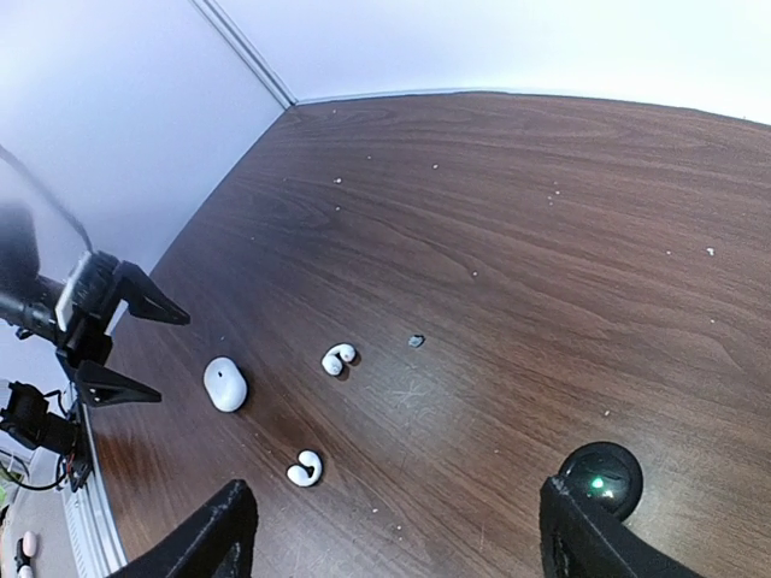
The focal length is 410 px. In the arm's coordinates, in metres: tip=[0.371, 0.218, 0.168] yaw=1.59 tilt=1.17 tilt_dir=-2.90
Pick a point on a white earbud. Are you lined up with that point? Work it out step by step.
White earbud: pixel (309, 458)
Going straight down, the gripper lands at: (524, 533)
Offset right in the image ≈ -0.152 m
Offset up in the image ≈ 0.068 m
Image right, in the arm's axes = (cos(yaw), sin(yaw)) = (cos(1.59), sin(1.59)) = (-0.019, 1.000)
Image up, in the arm's axes = (-sin(yaw), cos(yaw)) = (-1.000, -0.019)
Move = offset right · image right + offset up · image up = -0.152 · (-0.019, 1.000) + 0.068 · (-1.000, -0.019) = (-0.065, -0.153) m
Goal = tip + move = (0.371, 0.218) + (-0.065, -0.153) = (0.306, 0.065) m
Distance to move = √((-0.065)² + (-0.153)²) = 0.166 m
Lined up (within 0.02 m)? 0.166 ≥ 0.02, so no
